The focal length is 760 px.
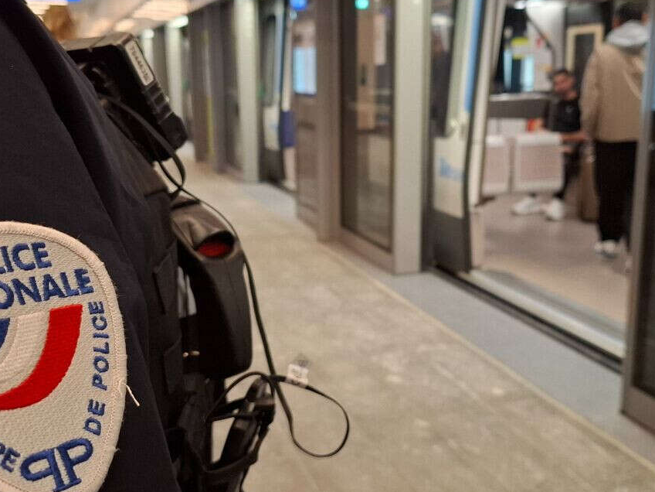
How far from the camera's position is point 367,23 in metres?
5.15

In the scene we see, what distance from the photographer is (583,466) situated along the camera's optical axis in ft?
8.36

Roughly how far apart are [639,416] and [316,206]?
392cm

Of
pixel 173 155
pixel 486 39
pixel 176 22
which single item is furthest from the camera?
pixel 176 22

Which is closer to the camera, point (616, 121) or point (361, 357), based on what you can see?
point (361, 357)

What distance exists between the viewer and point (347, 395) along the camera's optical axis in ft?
10.3

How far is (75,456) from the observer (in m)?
0.43

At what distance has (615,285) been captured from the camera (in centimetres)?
469

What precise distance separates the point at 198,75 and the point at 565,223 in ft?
19.3

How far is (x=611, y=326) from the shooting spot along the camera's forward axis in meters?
3.95

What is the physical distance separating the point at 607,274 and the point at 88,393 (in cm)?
494

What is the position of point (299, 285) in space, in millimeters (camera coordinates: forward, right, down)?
(4800, -176, 250)

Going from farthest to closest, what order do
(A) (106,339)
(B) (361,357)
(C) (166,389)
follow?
(B) (361,357)
(C) (166,389)
(A) (106,339)

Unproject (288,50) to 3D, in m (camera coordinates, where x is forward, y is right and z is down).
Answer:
(8.51, -0.44, -2.20)

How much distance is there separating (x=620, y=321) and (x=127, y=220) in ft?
12.8

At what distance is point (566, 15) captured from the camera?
9682mm

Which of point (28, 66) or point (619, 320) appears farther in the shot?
point (619, 320)

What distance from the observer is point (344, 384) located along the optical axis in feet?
10.7

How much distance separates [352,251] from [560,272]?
1535mm

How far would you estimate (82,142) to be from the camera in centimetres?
52

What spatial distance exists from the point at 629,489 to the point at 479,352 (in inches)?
49.5

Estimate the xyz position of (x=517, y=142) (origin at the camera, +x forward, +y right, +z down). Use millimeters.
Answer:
(7005, 1787, -968)

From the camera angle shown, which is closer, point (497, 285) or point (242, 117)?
point (497, 285)
